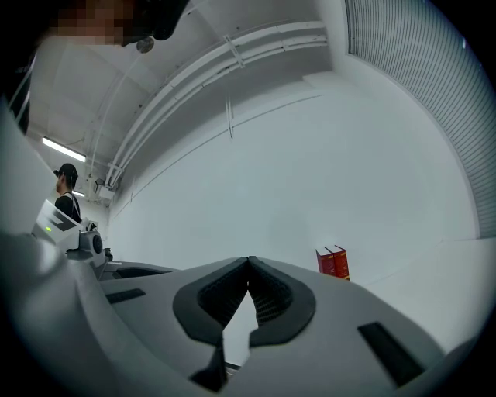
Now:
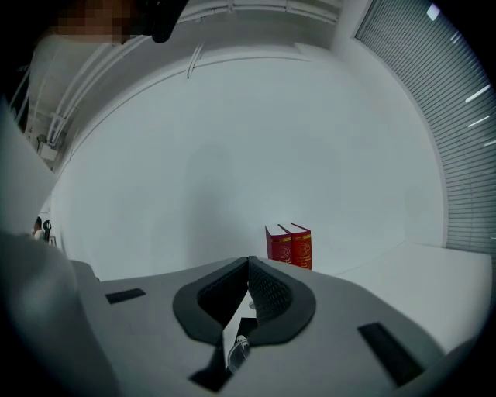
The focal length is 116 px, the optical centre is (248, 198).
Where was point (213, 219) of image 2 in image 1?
[277, 248]
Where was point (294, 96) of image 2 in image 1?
[320, 140]
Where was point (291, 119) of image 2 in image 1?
[321, 163]
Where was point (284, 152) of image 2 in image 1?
[322, 192]
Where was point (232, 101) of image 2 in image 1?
[274, 157]
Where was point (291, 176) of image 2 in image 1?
[329, 210]
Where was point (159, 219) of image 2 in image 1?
[235, 250]
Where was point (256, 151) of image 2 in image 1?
[301, 196]
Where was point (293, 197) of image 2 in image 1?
[333, 225]
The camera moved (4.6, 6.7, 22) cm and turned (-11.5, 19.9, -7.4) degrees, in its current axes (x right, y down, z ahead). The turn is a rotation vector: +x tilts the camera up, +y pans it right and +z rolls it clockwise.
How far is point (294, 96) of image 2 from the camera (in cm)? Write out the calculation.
Match in image 1: (320, 140)
Lens distortion: too large to triangulate
Depth: about 46.5 cm
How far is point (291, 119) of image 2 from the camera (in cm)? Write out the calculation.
Match in image 1: (321, 163)
Lens distortion: too large to triangulate
Depth: about 45.4 cm
